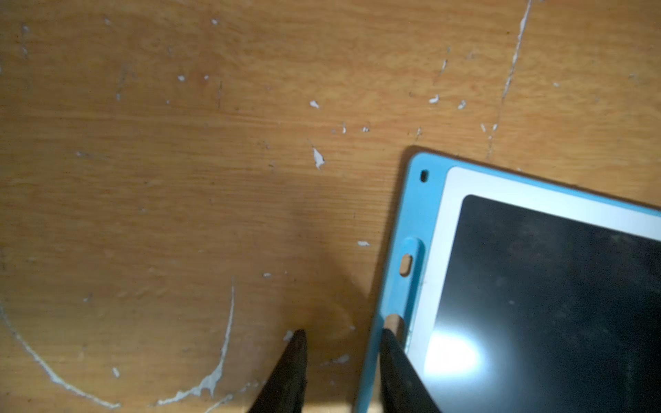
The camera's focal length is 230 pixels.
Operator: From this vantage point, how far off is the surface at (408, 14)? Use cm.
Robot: 9.4
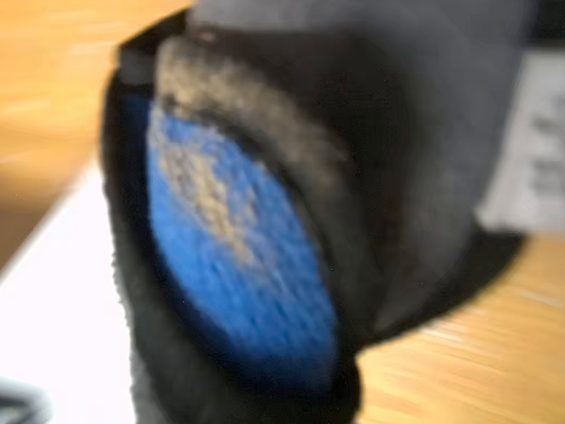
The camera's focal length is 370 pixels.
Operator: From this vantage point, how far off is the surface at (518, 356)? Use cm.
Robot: 23.2
